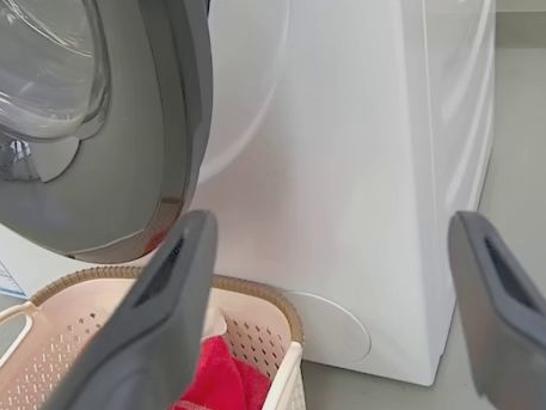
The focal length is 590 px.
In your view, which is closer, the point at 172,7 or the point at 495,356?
the point at 495,356

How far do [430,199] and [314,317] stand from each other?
0.176m

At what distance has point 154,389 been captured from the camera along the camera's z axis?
8.2cm

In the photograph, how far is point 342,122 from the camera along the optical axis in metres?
0.413

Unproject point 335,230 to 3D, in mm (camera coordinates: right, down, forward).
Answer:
(51, 21, 488)

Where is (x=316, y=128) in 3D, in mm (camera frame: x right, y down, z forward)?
(31, -56, 426)

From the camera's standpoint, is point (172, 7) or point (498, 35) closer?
point (172, 7)

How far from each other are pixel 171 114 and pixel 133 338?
0.821 feet

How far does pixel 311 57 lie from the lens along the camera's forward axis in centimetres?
38.9

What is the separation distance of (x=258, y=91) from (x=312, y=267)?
6.86 inches

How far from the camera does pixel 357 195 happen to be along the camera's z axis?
1.484 ft

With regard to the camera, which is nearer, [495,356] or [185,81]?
[495,356]

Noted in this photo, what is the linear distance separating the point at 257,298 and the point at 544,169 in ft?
1.706

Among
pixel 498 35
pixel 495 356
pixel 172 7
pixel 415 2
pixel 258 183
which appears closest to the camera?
pixel 495 356

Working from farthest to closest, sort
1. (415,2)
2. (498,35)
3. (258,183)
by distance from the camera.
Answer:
(498,35) → (258,183) → (415,2)

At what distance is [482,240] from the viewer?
0.318 ft

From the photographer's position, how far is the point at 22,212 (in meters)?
0.520

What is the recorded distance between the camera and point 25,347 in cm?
61.6

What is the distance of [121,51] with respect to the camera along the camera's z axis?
309mm

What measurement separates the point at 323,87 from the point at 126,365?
342 mm

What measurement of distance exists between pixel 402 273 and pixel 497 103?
0.647 m

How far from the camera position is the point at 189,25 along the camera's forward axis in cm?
28.4

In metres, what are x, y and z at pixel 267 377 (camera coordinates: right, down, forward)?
(-0.007, 0.183, 0.634)
